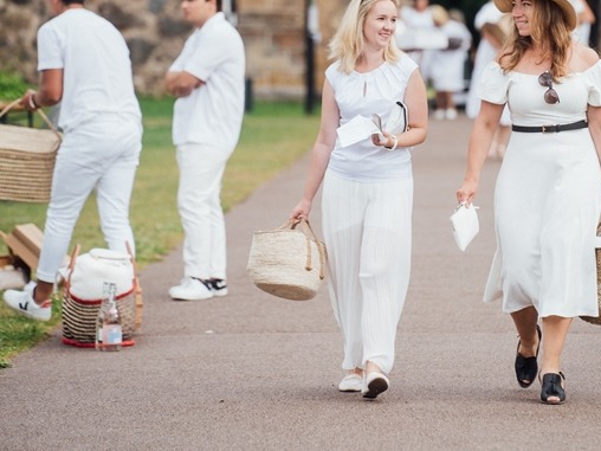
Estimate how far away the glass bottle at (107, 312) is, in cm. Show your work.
Edges: (109, 282), (108, 350)
Physical size ≈ 33.1 cm
Apparent size = √((109 − 108)² + (350 − 282)²) = 68 px
Focal length ≈ 2510 px
Depth = focal length × physical size / apparent size = 2510 × 33.1 / 68 = 1221.8 cm
